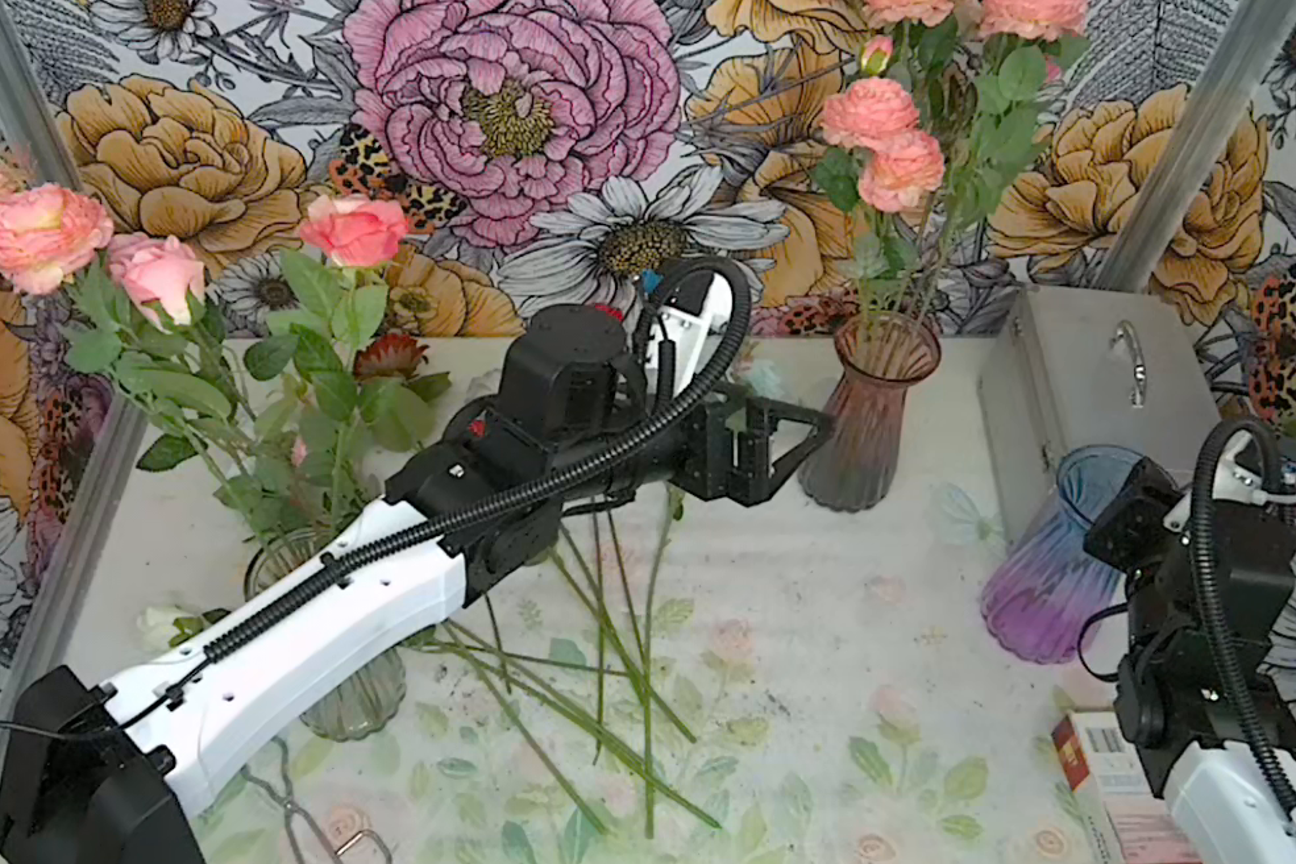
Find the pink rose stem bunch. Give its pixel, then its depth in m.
(132, 300), 0.667 m
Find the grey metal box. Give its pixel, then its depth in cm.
(1053, 378), 99.5 cm
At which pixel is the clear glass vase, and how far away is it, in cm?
(365, 707), 90.2 cm
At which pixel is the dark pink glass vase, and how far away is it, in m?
(877, 353), 0.982 m
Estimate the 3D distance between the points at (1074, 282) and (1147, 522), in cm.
59.5
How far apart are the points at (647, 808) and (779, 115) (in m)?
0.693
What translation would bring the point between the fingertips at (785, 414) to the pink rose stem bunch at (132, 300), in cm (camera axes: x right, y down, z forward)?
-44.3, -7.5, -3.6
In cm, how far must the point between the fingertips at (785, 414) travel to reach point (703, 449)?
11.0
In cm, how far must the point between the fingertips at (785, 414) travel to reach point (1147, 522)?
27.0
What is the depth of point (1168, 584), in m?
0.624
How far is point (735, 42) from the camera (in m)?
0.979
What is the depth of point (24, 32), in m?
0.965
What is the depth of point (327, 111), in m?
1.033
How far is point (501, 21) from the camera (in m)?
0.963
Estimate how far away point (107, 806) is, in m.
0.418
